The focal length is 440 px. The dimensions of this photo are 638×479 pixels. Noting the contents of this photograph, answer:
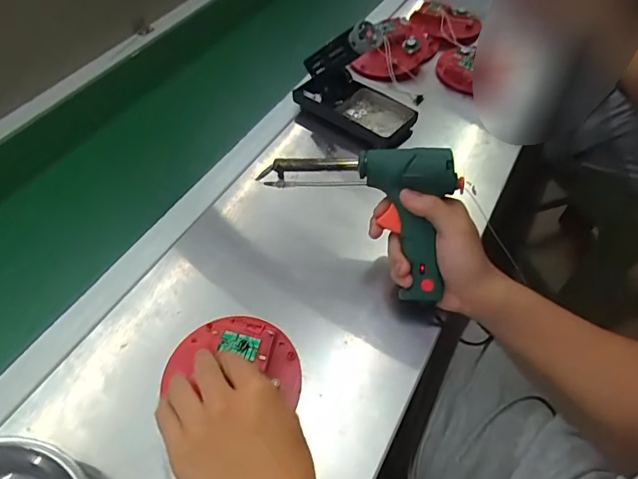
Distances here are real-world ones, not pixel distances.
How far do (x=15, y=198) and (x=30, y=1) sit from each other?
15.63 inches

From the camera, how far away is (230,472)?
0.28 m

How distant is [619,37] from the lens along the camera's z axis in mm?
714

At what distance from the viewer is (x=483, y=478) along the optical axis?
46.6cm

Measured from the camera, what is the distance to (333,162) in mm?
424

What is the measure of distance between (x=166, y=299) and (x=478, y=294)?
0.31m

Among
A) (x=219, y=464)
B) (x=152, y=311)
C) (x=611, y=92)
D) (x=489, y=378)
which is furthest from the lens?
(x=611, y=92)

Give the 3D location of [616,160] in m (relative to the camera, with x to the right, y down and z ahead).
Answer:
(0.584, -0.154, 0.864)

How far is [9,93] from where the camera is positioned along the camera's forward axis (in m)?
1.02

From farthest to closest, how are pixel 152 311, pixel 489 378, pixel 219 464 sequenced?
pixel 489 378 > pixel 152 311 > pixel 219 464

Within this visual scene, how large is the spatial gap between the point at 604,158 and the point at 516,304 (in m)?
0.63

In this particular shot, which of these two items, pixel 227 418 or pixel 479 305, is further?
pixel 479 305

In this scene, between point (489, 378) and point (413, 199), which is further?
point (489, 378)

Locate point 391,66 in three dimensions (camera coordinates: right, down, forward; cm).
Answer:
(11.3, -27.0, 68.7)

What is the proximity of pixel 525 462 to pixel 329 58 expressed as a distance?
538mm

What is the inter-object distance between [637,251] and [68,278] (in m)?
1.27

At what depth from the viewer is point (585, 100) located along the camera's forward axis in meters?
0.80

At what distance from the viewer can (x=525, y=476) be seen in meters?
0.45

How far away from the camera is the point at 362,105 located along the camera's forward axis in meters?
0.63

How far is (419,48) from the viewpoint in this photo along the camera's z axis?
68.2 centimetres

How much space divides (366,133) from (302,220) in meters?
0.15

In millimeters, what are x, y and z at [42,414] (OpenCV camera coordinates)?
(-242, 153, 385)
